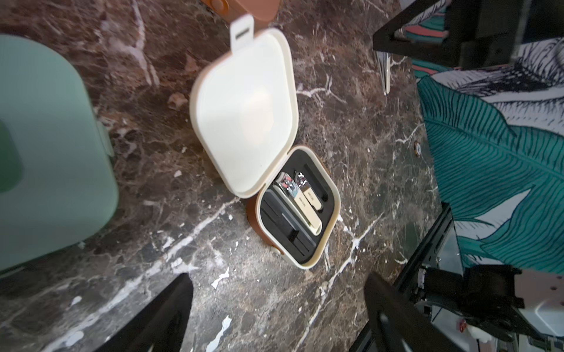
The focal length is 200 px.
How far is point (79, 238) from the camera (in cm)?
10.8
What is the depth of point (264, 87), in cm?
15.3
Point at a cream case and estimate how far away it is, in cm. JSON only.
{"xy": [243, 101], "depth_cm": 13.8}
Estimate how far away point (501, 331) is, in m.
0.311
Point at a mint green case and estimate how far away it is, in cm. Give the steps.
Pixel: (57, 181)
Opposite edges: (59, 54), (59, 248)
Size in the image = 248 - 54 = 194 px
Real size ≈ 9.9 cm
Depth = focal length × real size / size in the image = 200 × 9.9 / 194 = 10.2 cm
